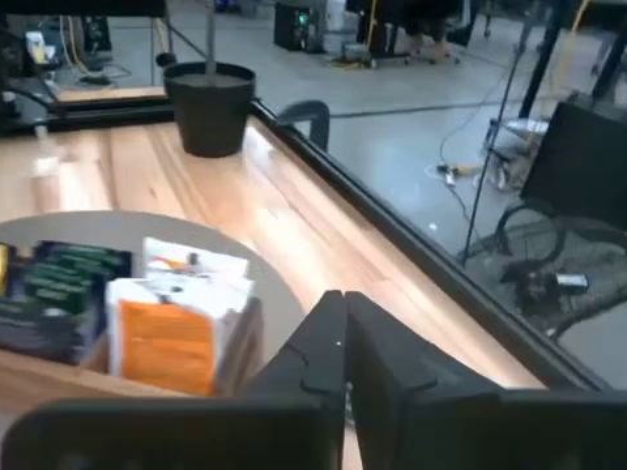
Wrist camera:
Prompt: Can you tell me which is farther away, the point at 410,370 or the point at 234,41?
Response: The point at 234,41

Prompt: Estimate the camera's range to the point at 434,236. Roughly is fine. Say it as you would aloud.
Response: One hundred ninety-four centimetres

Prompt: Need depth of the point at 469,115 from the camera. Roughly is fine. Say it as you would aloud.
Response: Three hundred thirty-nine centimetres

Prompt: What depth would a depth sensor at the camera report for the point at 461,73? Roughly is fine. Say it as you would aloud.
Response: Four hundred fifty centimetres

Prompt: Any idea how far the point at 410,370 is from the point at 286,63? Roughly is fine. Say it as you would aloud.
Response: Four hundred forty-six centimetres

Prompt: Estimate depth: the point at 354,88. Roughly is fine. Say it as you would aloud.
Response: Three hundred seventy-three centimetres

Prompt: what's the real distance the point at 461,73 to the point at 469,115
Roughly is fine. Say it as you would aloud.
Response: One hundred thirty-eight centimetres

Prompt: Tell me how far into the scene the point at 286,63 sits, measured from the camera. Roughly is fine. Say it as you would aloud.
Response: Four hundred eighteen centimetres

